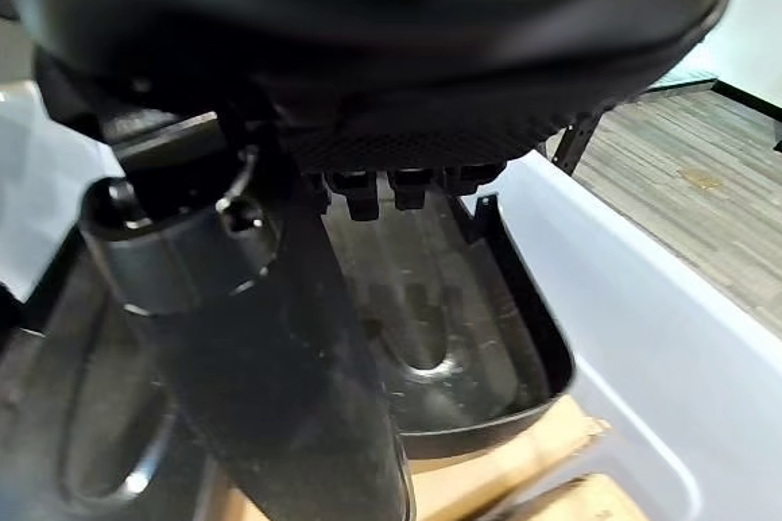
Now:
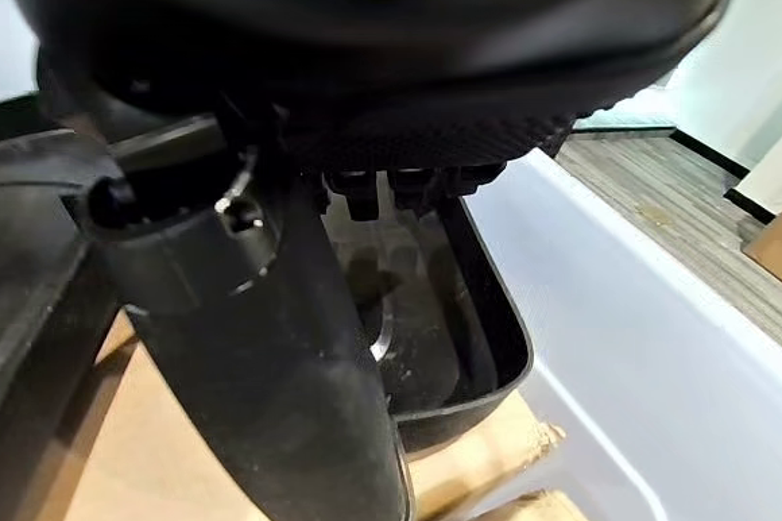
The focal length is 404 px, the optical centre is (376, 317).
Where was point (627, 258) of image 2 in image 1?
[652, 275]
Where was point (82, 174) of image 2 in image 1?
hidden
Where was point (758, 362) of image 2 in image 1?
[767, 361]
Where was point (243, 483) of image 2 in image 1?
on the gripper
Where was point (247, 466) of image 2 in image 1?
on the gripper
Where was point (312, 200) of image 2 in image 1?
on the gripper
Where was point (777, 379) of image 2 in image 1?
out of view
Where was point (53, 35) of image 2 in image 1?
on the gripper
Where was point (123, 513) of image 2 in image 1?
hidden
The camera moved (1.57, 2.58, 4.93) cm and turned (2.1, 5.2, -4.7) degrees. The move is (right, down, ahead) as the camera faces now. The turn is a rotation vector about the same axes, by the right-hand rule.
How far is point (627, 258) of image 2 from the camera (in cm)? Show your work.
In image 1: (652, 275)
Lens distortion: small
Corrected for the turn = (652, 275) rotated by (-2.1, -5.2, 4.7) degrees = (602, 312)
Parallax in y = 312 - 258 = 54 px
Pixels from centre = 312 - 317 = -5 px
Depth = (focal length × move down - pixels from centre × move ahead) / parallax = (404 × 2.58 - (-5) × 4.93) / 54 = (1042.32 - (-24.65)) / 54 = 1066.97 / 54 = 19.8 cm
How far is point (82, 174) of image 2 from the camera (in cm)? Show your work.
In image 1: hidden, so can't triangulate
Depth by eye ≈ 21.3 cm
